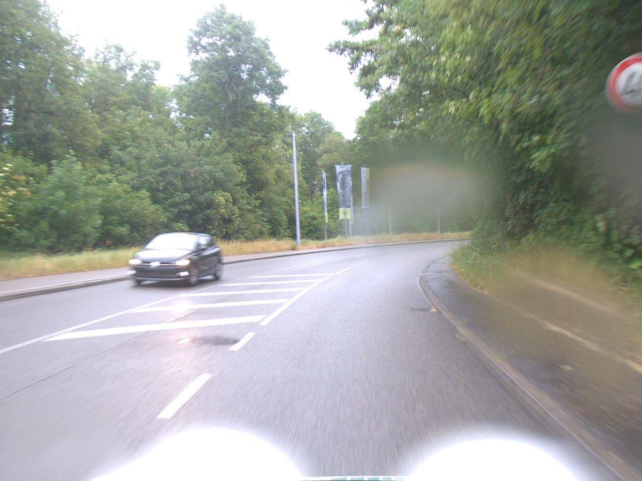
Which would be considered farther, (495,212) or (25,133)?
(25,133)

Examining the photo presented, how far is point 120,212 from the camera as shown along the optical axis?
3445 cm

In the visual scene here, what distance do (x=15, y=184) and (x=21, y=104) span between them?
7.71 metres

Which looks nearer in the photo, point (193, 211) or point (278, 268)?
point (278, 268)

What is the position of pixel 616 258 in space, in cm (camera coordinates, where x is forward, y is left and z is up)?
(1062, -493, -28)

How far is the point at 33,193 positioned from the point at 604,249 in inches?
1190

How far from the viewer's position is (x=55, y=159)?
37229 millimetres

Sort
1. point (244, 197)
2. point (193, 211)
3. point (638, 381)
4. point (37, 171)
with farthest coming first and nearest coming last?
point (244, 197) > point (193, 211) > point (37, 171) > point (638, 381)

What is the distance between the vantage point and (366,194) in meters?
68.8

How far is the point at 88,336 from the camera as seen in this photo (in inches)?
373

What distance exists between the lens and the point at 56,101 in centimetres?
3644

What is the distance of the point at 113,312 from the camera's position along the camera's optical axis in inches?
481

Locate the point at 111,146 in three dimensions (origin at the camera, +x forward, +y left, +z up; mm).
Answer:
(44530, 14186, 6115)

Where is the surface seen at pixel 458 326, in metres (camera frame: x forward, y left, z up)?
(10.50, -2.24, -1.33)

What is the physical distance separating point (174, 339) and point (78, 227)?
23.9 meters

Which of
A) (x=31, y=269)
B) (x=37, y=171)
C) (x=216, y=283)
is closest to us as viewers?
(x=216, y=283)

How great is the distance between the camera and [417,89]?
45.5 ft

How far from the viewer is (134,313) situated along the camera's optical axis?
11.9 metres

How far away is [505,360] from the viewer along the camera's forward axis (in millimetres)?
7491

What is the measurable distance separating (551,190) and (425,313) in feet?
12.5

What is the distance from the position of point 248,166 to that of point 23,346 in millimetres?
43990

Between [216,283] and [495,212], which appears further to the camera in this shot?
[495,212]

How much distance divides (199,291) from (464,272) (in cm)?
742
